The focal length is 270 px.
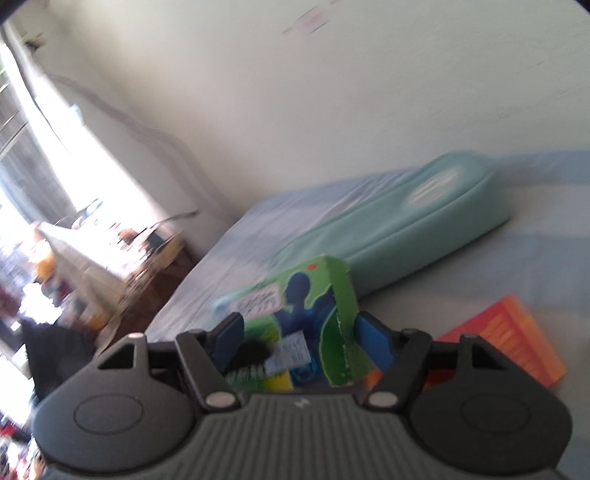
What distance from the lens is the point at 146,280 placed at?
0.70 metres

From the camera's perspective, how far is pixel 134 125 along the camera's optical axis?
23.87 inches

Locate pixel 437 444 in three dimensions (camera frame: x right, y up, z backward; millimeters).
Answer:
(28, -39, -41)

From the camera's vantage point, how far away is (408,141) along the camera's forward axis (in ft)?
0.95

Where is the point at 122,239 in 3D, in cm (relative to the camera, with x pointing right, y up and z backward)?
(-63.8, 5.1, -82.8)

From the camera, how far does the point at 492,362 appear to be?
2.59 inches

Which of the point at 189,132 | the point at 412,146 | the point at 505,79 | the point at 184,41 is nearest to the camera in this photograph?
the point at 505,79

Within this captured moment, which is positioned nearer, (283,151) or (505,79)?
(505,79)

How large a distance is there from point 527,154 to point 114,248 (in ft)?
3.63

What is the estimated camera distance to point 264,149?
1.548 ft

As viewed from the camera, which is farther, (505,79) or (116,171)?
(116,171)

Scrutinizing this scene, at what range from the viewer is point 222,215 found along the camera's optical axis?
0.78 metres

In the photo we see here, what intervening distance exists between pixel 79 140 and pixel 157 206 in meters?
0.47

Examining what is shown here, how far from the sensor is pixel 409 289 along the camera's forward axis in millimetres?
179

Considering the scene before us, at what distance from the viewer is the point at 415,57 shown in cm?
20.0

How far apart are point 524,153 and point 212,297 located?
0.43 m

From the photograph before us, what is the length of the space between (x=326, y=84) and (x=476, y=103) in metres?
0.18

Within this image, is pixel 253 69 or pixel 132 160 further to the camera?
pixel 132 160

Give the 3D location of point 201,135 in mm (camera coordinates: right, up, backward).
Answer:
(-228, 267, -553)

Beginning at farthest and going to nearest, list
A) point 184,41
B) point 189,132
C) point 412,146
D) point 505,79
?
point 189,132 → point 184,41 → point 412,146 → point 505,79

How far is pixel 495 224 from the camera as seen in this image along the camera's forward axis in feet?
0.51

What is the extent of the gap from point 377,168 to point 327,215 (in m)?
0.10

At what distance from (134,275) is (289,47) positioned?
751 mm
